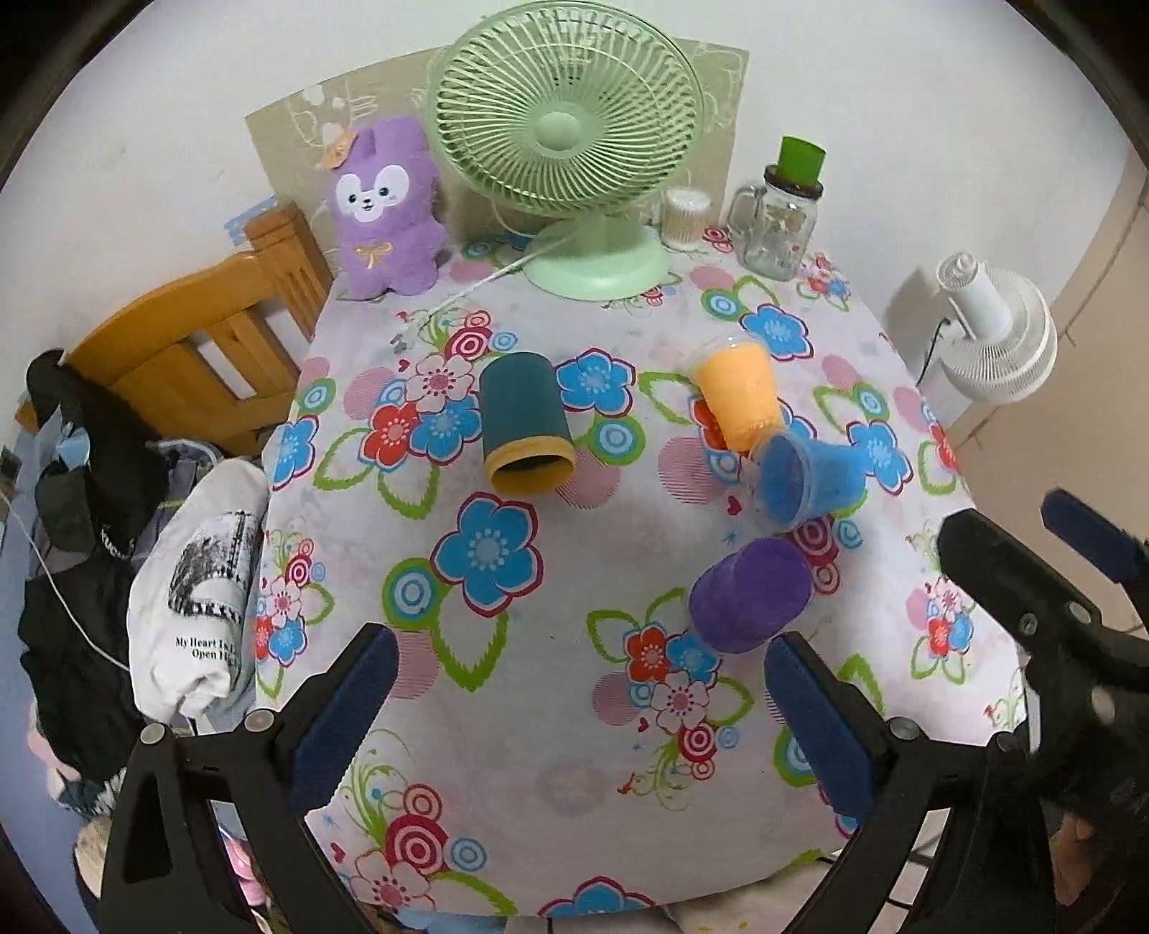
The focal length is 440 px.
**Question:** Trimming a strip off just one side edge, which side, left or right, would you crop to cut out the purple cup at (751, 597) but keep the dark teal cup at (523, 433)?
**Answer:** right

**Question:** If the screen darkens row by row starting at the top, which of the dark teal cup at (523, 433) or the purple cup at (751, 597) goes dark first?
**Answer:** the dark teal cup

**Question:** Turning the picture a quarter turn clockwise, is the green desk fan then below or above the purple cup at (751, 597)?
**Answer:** above

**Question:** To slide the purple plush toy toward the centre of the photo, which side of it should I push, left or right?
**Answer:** left

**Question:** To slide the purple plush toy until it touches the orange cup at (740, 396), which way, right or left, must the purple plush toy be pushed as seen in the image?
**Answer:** right

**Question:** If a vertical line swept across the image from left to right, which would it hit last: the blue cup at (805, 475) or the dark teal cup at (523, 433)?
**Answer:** the blue cup

